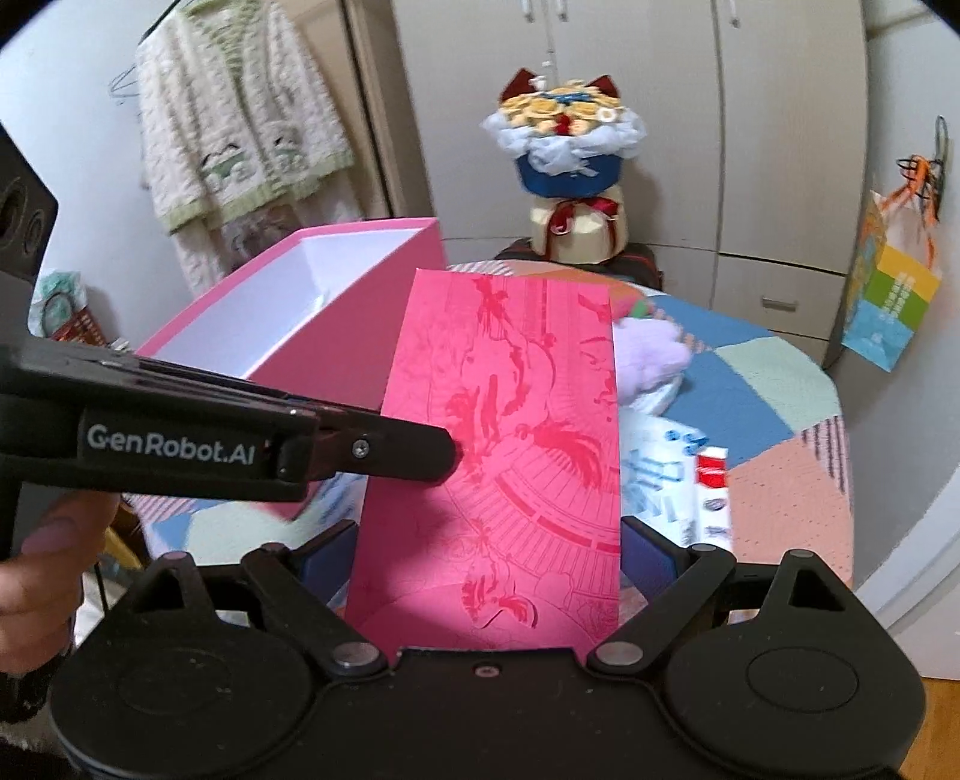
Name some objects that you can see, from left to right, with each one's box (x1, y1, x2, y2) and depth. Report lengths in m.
- pink open box: [139, 218, 446, 409], 0.290 m
- colorful paper bag: [346, 271, 620, 658], 0.130 m
- flower bouquet: [482, 69, 646, 199], 0.611 m
- purple plush toy: [613, 317, 691, 405], 0.314 m

